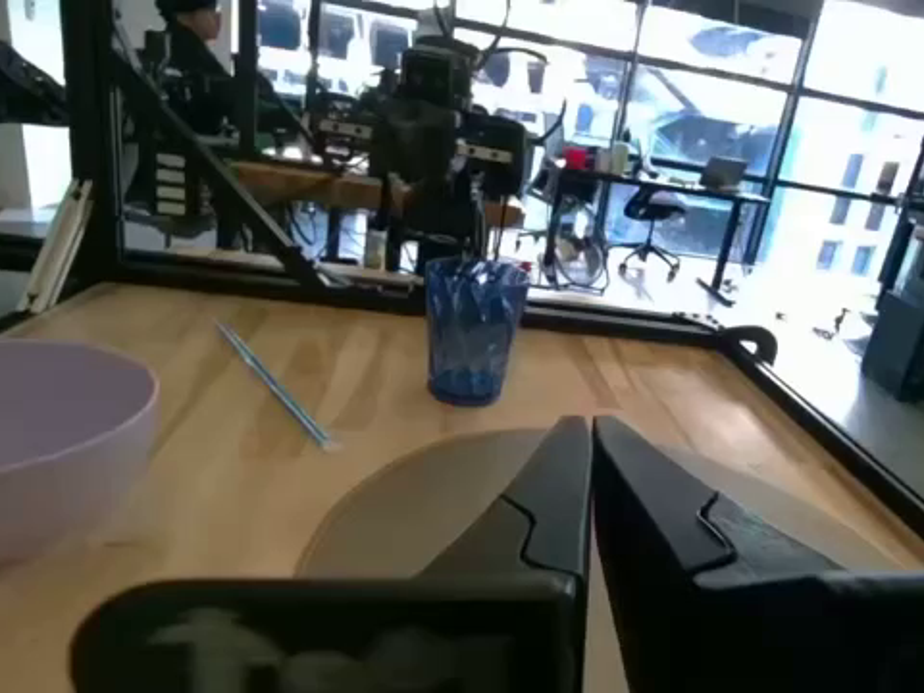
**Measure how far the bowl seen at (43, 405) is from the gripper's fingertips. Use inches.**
15.3 inches

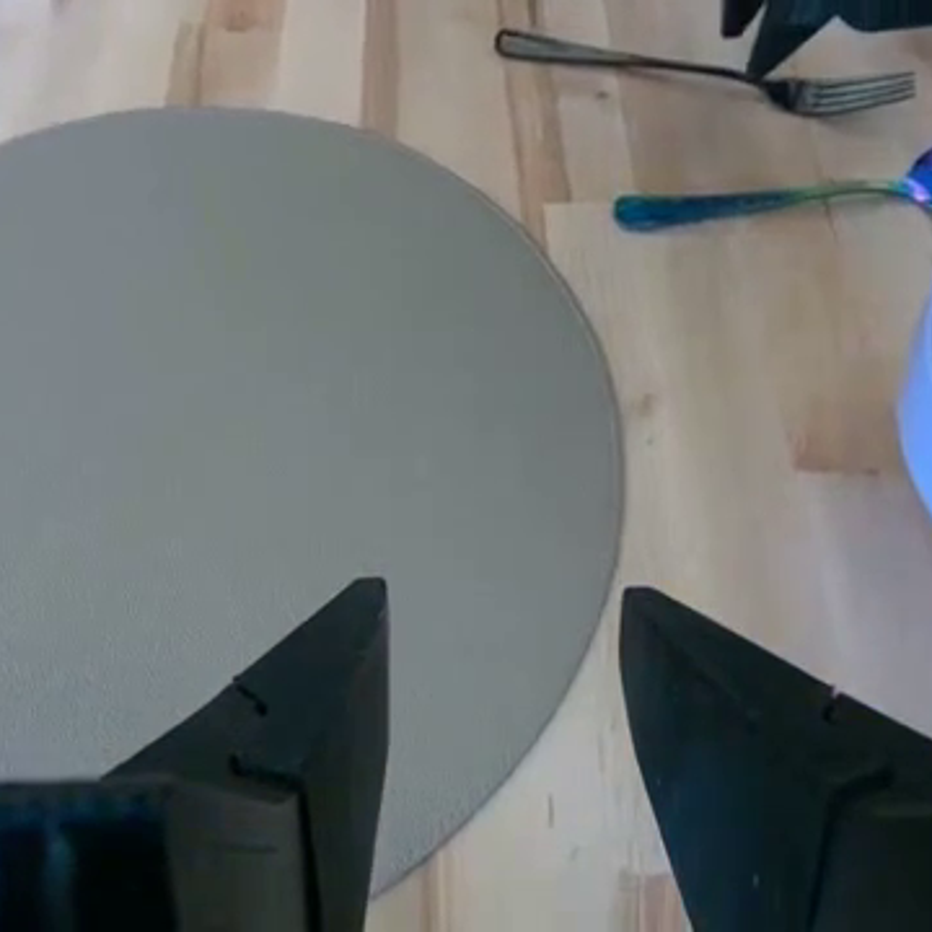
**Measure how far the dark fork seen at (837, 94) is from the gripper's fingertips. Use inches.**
16.5 inches

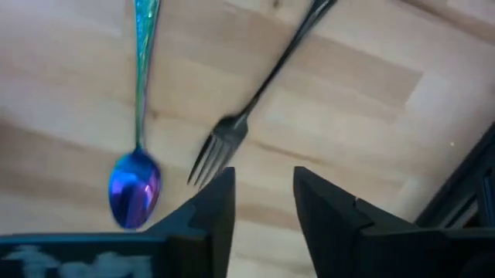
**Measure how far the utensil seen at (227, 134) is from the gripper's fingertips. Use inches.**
3.8 inches

